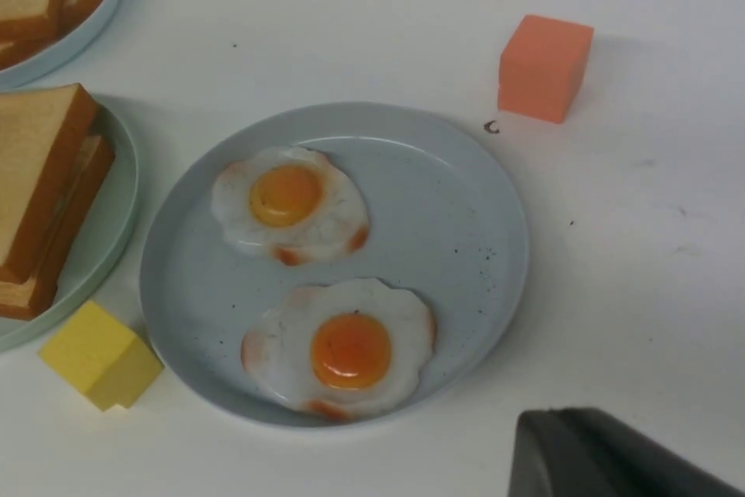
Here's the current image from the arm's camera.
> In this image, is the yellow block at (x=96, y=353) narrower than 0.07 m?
Yes.
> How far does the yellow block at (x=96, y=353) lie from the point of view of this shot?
0.315 m.
